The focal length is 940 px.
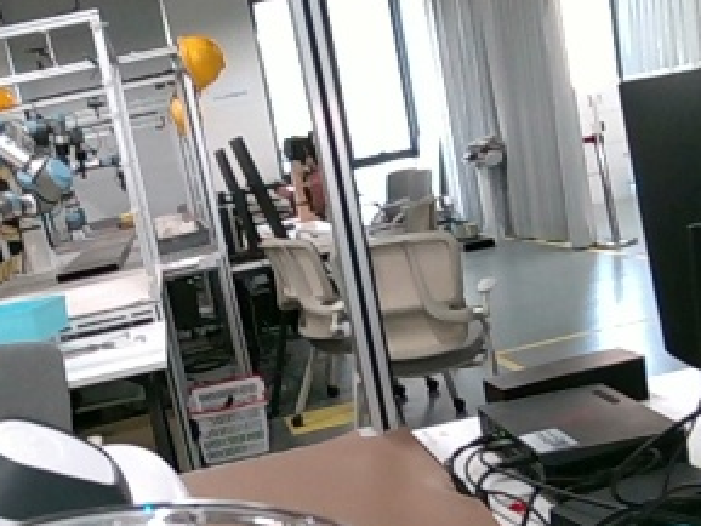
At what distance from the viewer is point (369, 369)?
141.5 centimetres

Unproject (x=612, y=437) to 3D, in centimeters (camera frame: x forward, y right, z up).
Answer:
(113.5, 31.0, -21.0)

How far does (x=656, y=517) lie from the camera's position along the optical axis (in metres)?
0.93

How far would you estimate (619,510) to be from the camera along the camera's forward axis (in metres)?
0.92

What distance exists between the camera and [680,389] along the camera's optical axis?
4.656ft

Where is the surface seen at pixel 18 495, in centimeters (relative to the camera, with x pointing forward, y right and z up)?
(34.6, -12.9, -9.0)

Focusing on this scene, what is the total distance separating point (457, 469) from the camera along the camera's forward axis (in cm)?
121.0

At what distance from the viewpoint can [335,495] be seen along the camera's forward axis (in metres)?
1.21

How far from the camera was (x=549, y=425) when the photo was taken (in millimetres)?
1224

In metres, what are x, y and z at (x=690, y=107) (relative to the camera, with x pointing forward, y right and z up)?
(0.950, 0.321, 0.145)

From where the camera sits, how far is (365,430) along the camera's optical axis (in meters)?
1.45

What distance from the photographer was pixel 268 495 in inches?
49.33
